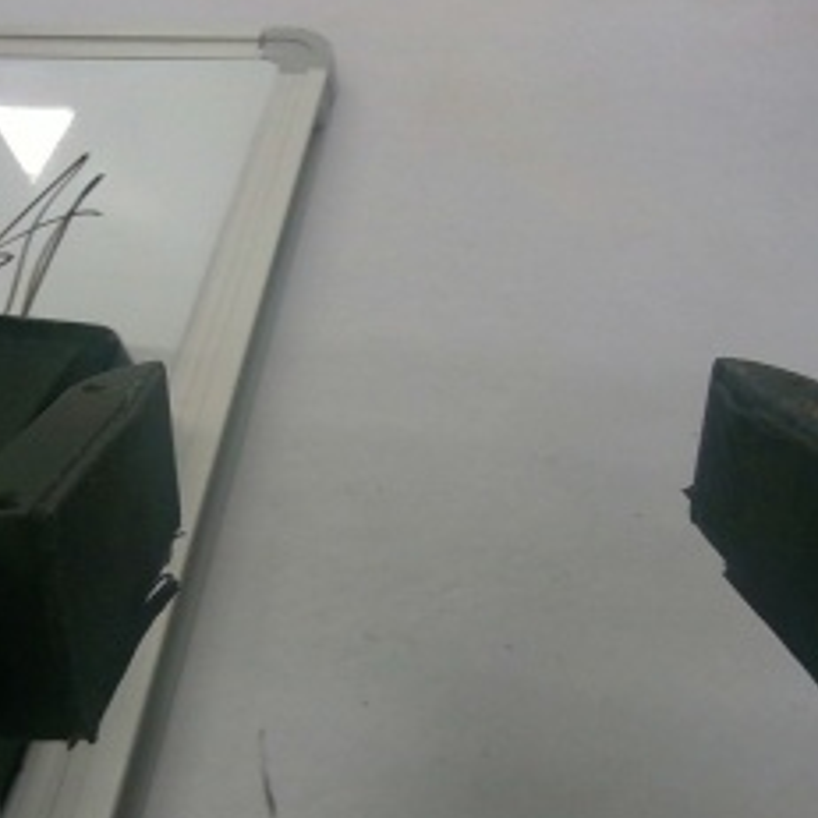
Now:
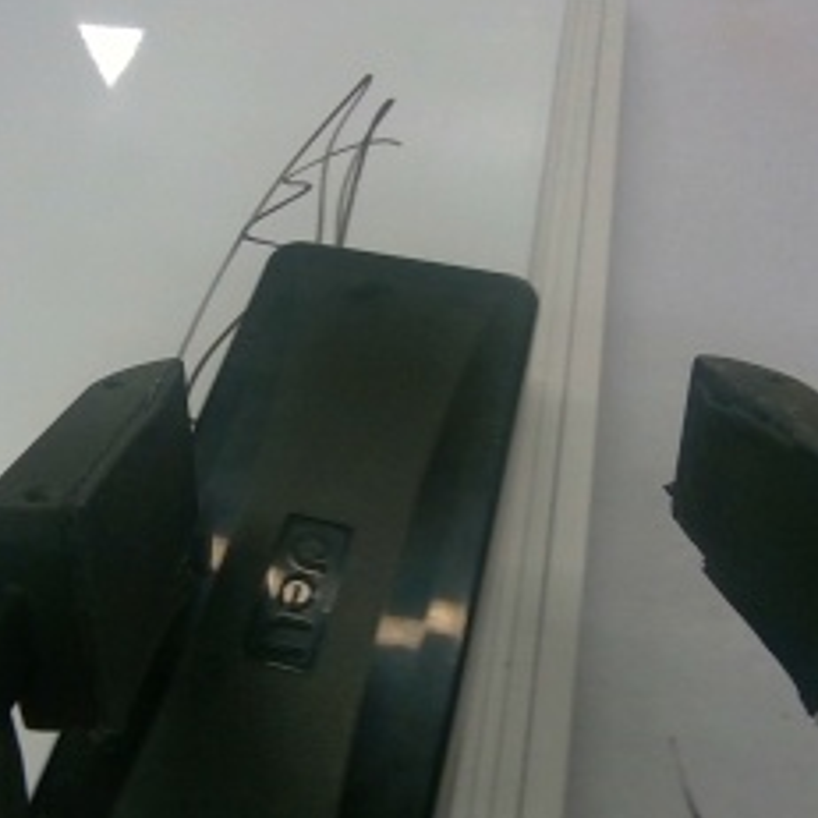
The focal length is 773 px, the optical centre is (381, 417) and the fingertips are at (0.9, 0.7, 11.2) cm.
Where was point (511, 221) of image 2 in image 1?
[183, 279]
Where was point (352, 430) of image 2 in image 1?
out of view
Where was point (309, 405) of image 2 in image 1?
out of view
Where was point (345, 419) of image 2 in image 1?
out of view
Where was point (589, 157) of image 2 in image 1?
[258, 217]
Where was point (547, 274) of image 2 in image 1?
[202, 322]
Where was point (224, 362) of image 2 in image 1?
out of view
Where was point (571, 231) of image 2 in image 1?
[232, 285]
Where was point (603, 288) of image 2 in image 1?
[248, 330]
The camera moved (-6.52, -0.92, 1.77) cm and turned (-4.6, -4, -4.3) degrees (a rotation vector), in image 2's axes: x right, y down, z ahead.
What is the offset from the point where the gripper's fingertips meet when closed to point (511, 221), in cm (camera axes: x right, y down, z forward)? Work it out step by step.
In image 1: (183, 279)
Lens distortion: small
With the camera's turn undone = (183, 279) rotated by (4.6, 4, 4.3) degrees = (250, 204)
Disparity in x = 250 - 511 = -261 px
Pixels from centre = 250 - 381 = -131 px
Depth = (focal length * move right - pixels from centre * move ahead) / disparity = (773 * (-6.52) - (-131) * 1.77) / (-261) = (-5039.96 - (-231.87)) / (-261) = -4808.09 / (-261) = 18.4 cm
Right of the camera = (x - centre x) * depth / focal length = (511 - 381) * 18.4 / 773 = 3.1 cm
Down from the camera = (y - centre y) * depth / focal length = (221 - 417) * 18.4 / 773 = -4.7 cm
Offset = (right, down, depth) - fingertips = (3.1, -4.7, 18.4) - (0.9, 0.7, 11.2) = (2.2, -5.4, 7.2) cm
Would closing now pinch that exact spot? no
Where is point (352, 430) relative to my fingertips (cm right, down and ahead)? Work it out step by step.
In image 1: out of view, so can't triangulate
Estimated depth ~ 12.1 cm
Right of the camera = (x - centre x) * depth / focal length = (352 - 381) * 12.1 / 773 = -0.5 cm
Down from the camera = (y - centre y) * depth / focal length = (430 - 417) * 12.1 / 773 = 0.2 cm
Offset = (right, down, depth) - fingertips = (-0.5, 0.2, 12.1) - (0.9, 0.7, 11.2) = (-1.4, -0.5, 0.9) cm
Would closing now pinch that exact spot? maybe
